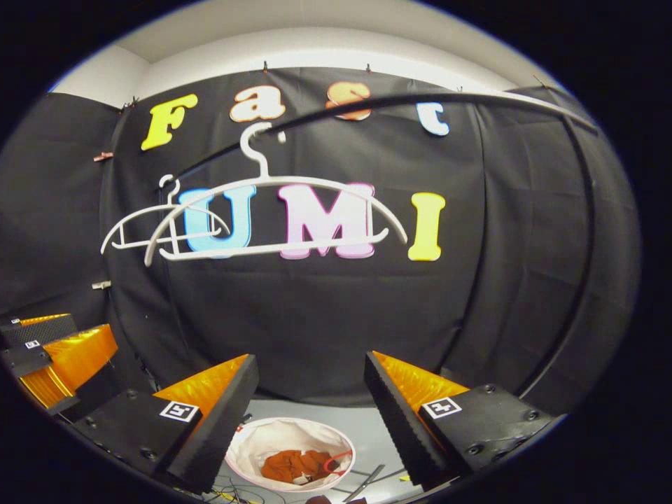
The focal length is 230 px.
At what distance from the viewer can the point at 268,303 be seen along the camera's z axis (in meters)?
0.814

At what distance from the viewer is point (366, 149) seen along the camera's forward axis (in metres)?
0.801

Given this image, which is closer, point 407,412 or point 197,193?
point 407,412

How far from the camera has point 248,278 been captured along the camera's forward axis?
2.594 ft

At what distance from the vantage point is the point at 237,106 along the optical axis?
695 mm

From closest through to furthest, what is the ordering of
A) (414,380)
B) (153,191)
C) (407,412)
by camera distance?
(407,412)
(414,380)
(153,191)

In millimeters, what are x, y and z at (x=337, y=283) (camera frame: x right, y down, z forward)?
(6, 133, 834)

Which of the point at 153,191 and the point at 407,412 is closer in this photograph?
the point at 407,412

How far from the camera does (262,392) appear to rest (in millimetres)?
946

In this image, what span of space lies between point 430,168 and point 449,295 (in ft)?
2.096

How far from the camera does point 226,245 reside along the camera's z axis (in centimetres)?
76.8

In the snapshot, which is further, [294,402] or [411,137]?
[294,402]

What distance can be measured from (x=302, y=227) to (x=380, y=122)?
0.620 m

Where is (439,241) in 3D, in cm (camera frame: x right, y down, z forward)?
(43.6, -5.0, 87.0)

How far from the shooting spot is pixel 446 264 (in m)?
0.890

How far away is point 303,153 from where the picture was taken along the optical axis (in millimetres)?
770

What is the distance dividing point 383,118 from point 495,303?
1.098m

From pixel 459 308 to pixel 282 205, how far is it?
95.9cm

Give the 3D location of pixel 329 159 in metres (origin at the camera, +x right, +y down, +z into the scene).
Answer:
(-0.016, -0.400, 0.785)

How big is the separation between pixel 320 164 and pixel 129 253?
0.897 metres

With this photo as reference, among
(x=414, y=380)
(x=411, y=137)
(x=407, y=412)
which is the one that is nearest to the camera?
(x=407, y=412)

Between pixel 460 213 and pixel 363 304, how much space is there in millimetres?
615

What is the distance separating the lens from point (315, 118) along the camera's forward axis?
198 millimetres
